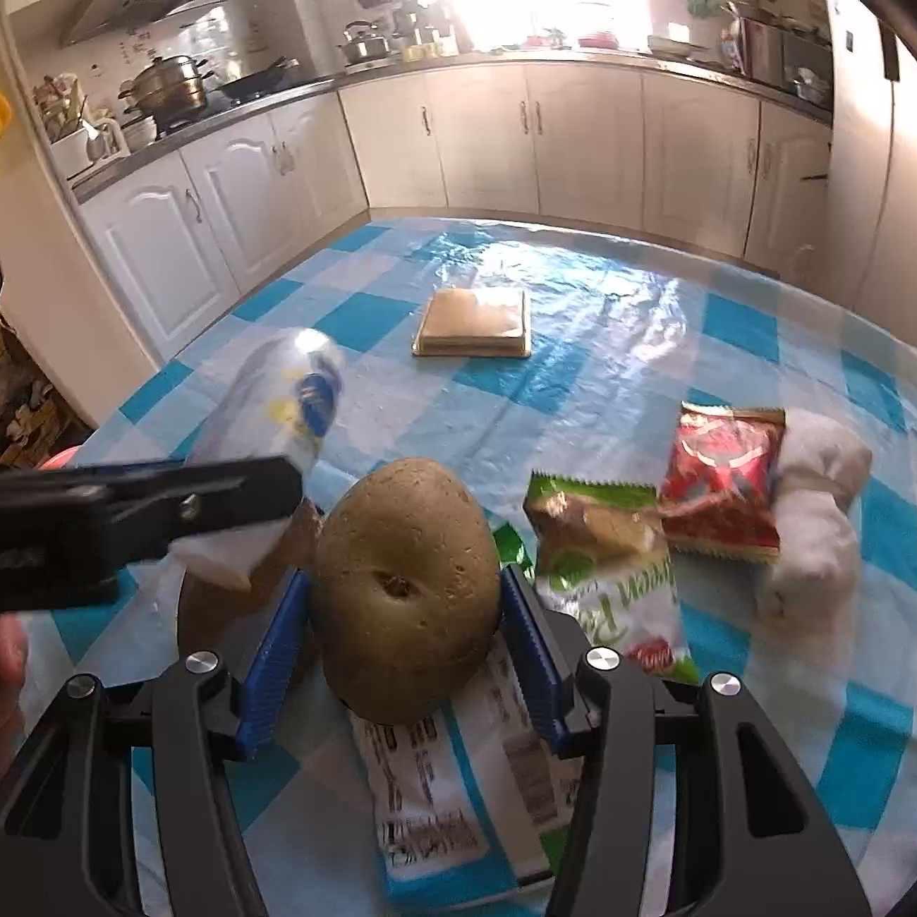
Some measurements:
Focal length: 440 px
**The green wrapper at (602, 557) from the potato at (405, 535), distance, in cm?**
That's roughly 5.8 cm.

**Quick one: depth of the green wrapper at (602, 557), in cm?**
Maybe 11.4 cm.

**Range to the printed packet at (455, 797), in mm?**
Its depth is about 90 mm.

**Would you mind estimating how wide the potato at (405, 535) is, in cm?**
Looks like 5.0 cm.

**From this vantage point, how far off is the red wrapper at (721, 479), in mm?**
It's roughly 125 mm from the lens.

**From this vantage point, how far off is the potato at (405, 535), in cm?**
About 10.8 cm.

